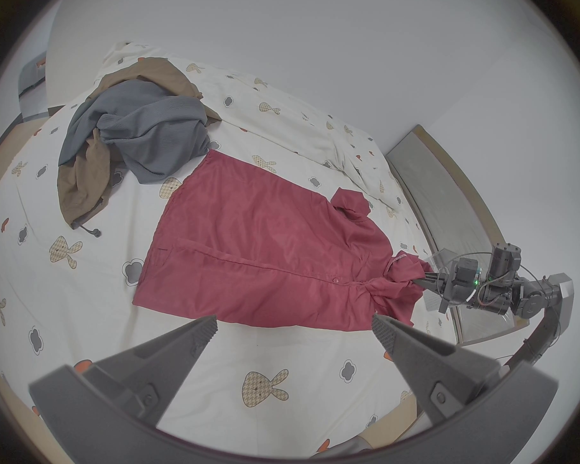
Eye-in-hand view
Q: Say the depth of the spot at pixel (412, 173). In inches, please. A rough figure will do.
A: 39 inches, roughly.
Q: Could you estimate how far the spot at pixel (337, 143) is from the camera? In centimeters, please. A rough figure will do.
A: I'd estimate 60 centimeters.
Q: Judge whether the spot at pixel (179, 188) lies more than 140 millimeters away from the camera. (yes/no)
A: yes
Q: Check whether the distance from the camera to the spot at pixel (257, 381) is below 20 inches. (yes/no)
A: yes
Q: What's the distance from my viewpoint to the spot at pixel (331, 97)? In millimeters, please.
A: Approximately 821 millimeters.
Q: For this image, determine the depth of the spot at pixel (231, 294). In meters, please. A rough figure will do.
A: It's 0.25 meters away.
